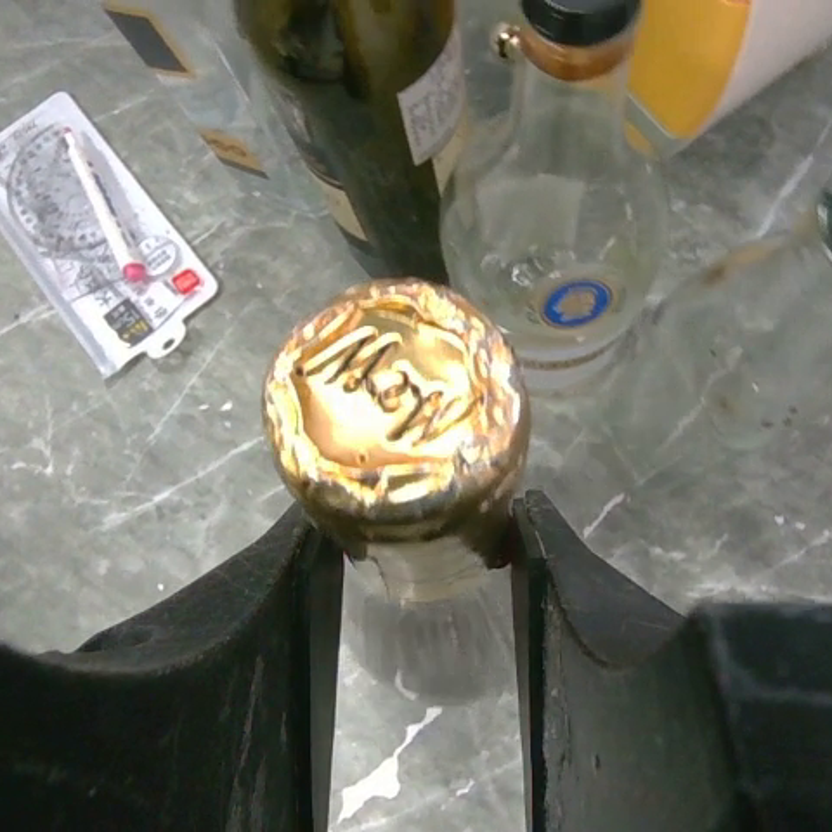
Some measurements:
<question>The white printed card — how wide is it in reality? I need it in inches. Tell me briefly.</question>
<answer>Somewhere near 3.2 in.</answer>
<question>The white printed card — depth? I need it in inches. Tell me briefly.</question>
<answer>About 17.3 in from the camera.</answer>
